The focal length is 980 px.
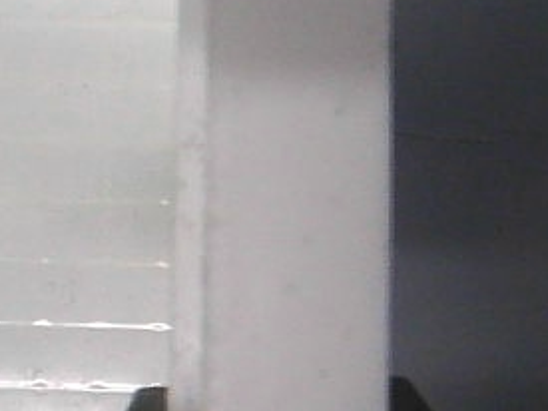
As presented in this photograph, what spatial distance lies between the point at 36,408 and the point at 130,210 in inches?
3.38

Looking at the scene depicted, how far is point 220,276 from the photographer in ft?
0.27

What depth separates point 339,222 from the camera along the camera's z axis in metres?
0.09

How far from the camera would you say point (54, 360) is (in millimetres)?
395

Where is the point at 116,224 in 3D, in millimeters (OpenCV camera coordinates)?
(-64, 8, 406)

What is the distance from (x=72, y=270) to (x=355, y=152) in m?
0.33

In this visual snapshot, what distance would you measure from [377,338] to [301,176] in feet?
0.05

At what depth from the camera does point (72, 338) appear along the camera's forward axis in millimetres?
397

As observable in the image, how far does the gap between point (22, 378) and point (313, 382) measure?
332mm

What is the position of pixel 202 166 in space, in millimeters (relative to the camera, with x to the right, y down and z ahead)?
(-6, -3, 85)

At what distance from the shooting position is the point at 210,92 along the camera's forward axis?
0.09m

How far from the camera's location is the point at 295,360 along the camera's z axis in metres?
0.08

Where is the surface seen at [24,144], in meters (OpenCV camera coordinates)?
(-0.103, -0.025, 0.413)

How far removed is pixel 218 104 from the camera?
85 millimetres

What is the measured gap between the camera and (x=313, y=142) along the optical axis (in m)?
0.09

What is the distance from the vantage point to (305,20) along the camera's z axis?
0.09 metres
